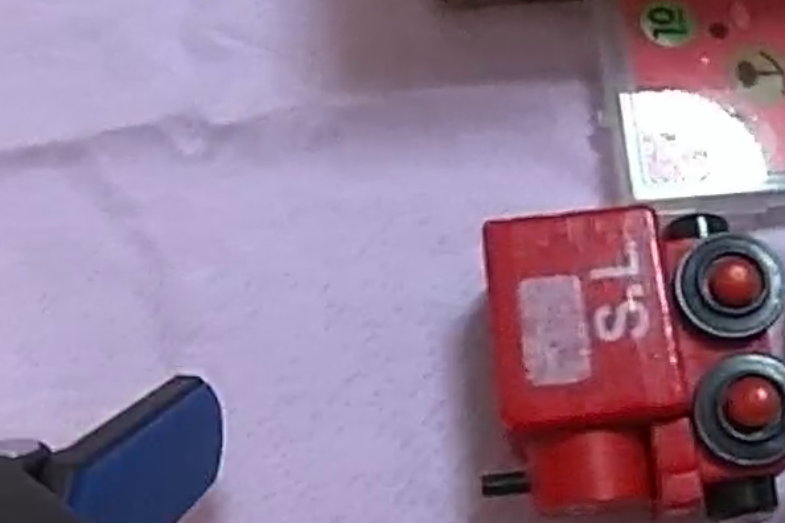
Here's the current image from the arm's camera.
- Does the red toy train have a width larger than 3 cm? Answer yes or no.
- yes
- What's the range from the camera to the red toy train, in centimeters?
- 15 cm
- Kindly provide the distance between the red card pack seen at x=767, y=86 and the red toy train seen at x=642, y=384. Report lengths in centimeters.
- 8 cm
